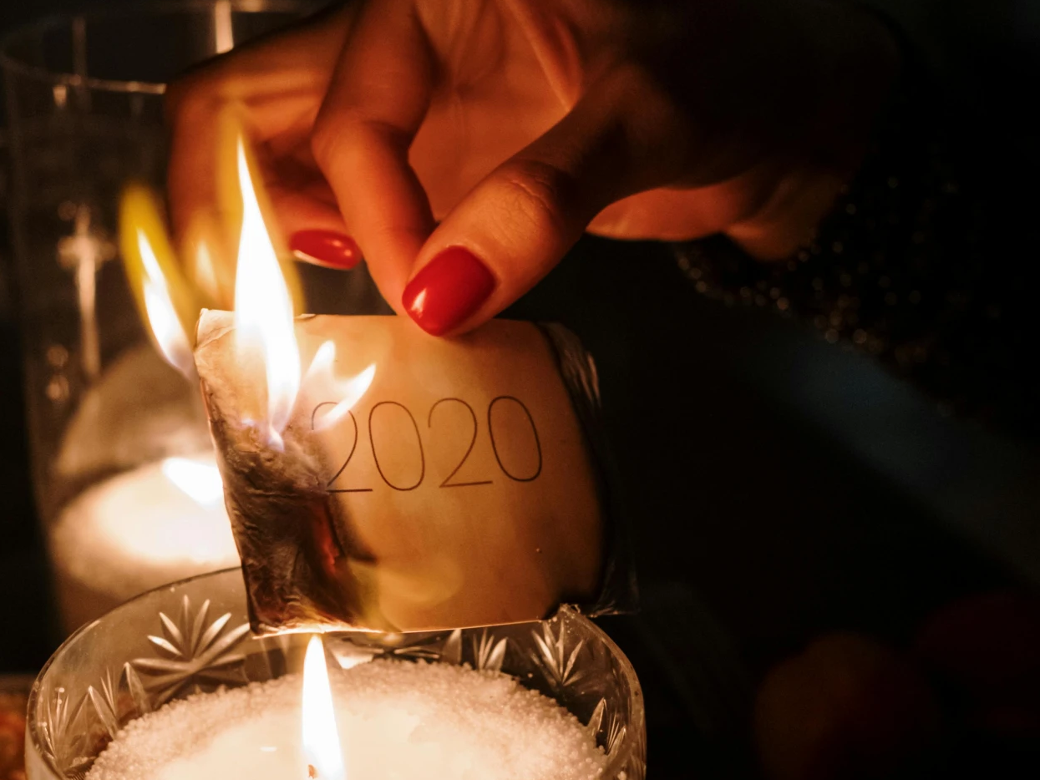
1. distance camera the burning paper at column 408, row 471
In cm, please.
approximately 32.4 centimetres
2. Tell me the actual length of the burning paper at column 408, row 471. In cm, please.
approximately 6.5 centimetres
